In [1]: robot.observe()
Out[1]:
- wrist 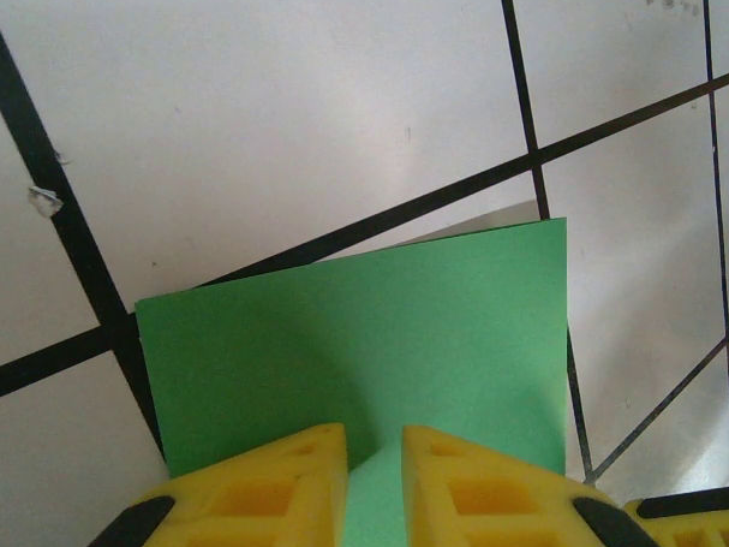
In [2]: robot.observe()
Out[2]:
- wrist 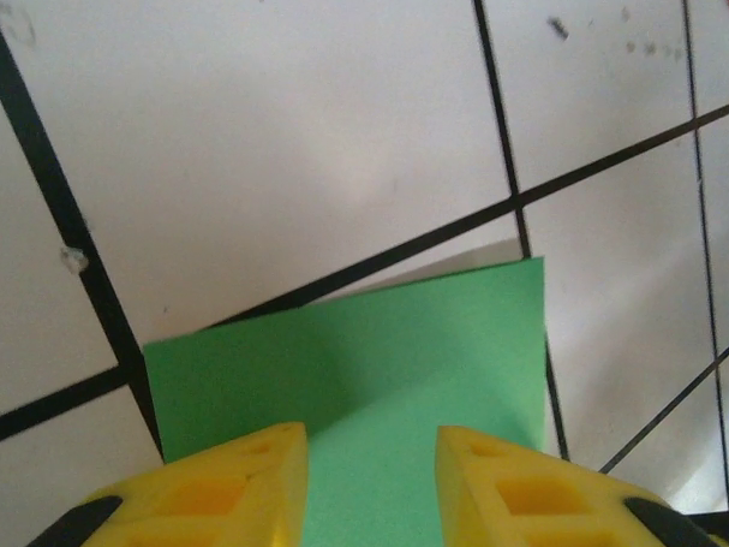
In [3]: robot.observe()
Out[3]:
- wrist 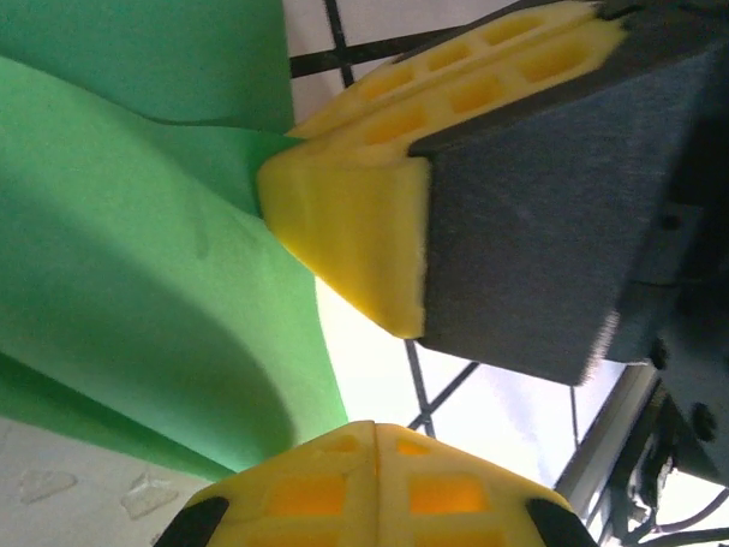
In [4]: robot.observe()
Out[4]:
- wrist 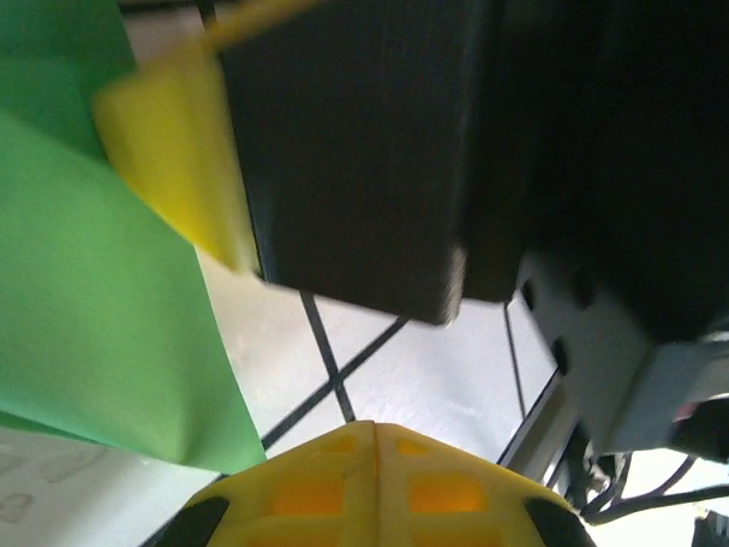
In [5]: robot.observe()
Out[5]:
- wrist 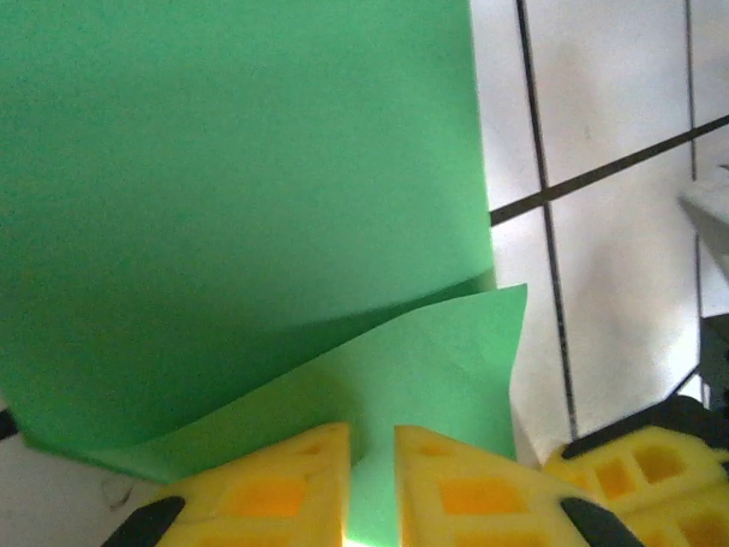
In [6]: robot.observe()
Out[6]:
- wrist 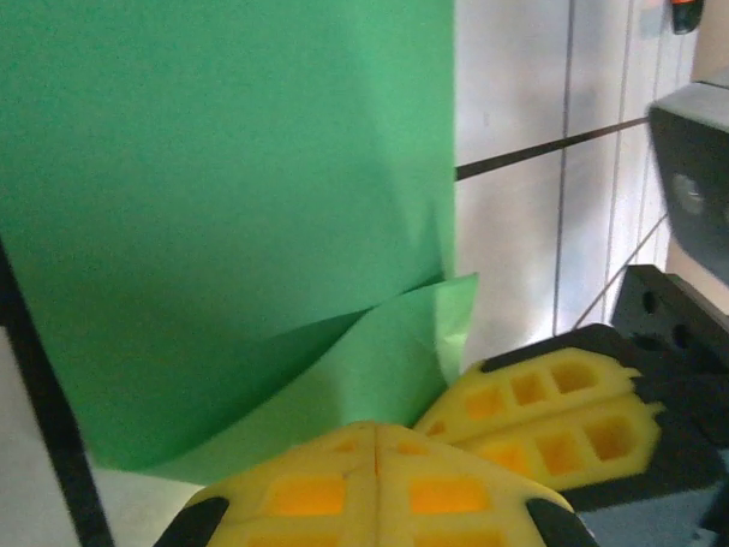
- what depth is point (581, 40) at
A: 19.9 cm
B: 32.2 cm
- A
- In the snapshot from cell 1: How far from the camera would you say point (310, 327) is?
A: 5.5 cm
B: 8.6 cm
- B
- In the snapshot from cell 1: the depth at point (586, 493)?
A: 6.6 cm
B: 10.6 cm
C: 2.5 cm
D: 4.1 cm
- A
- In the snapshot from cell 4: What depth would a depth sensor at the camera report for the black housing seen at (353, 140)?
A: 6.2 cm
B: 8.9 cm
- A
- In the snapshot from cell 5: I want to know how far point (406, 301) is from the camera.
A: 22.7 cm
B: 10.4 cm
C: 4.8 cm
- B
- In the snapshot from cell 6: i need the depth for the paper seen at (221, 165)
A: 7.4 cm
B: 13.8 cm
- A
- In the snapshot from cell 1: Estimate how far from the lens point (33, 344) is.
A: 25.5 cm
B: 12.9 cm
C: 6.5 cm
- C
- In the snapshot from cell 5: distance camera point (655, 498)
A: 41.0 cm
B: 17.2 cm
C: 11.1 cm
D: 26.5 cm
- C
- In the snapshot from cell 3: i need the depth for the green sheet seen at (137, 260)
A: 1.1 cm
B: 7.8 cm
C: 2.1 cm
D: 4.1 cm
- B
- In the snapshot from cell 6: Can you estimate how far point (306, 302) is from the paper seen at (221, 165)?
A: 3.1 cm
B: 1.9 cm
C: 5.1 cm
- A
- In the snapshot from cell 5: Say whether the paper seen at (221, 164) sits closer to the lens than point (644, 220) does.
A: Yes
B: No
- A
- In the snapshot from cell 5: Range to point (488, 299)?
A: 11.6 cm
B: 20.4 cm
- A
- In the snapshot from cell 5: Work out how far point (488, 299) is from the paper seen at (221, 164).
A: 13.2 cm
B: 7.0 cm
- B
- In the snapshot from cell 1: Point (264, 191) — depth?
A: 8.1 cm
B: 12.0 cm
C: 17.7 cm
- A
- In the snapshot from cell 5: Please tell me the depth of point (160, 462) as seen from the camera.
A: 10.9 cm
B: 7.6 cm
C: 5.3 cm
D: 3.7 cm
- B
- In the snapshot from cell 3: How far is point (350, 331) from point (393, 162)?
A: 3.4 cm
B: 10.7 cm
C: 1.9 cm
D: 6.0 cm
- D
